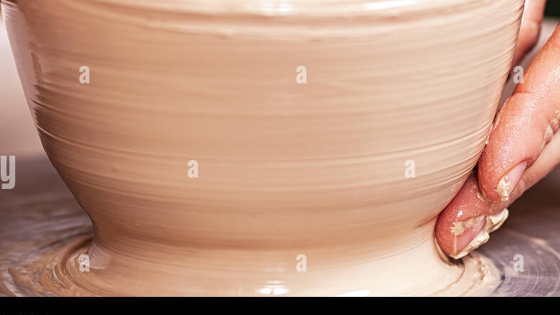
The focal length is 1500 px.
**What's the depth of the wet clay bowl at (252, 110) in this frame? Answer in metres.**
0.402 m

